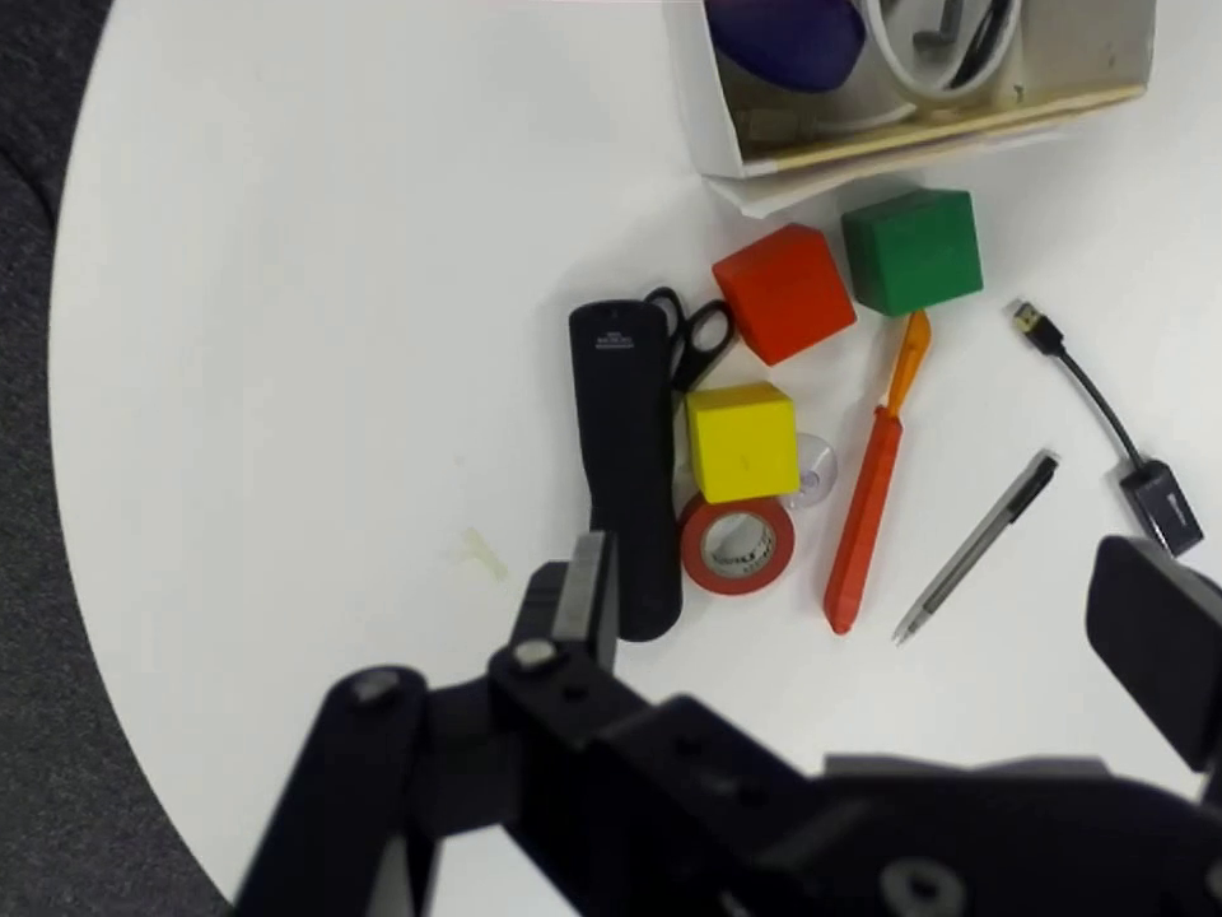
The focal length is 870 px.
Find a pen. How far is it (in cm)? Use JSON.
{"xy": [974, 552], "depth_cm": 53.2}
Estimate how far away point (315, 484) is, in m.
0.464
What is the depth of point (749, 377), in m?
0.478
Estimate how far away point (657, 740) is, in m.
0.092
